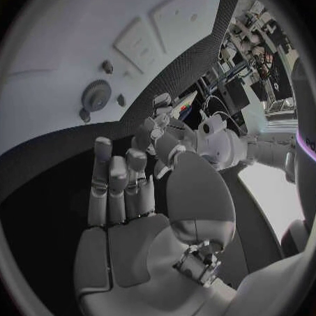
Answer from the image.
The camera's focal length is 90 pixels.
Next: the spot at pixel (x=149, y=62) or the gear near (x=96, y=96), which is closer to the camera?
The gear near (x=96, y=96) is closer.
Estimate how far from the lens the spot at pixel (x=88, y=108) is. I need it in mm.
Close to 139 millimeters.
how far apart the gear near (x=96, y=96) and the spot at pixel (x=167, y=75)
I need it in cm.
It's about 24.5 centimeters.
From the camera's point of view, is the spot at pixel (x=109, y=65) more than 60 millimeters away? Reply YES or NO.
YES
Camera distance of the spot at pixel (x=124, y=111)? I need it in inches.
Approximately 11.4 inches.
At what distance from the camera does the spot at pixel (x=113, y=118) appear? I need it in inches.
Somewhere near 10.9 inches.
